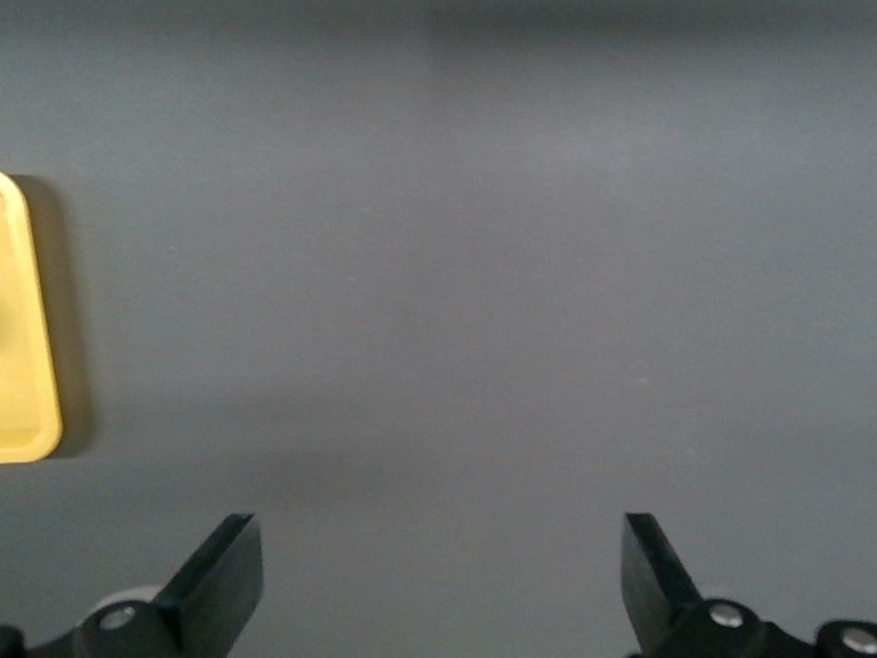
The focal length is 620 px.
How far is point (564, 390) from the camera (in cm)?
58.7
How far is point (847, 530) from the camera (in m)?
0.619
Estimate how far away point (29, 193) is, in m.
0.546
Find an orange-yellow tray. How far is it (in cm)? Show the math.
Position in the image: (8, 407)
Endpoints: (9, 180), (9, 461)
Apparent span = 461 - 180 = 281 px
True span ~ 25.4 cm
Distance = focal length * true span / apparent span = 620 * 25.4 / 281 = 56.0 cm
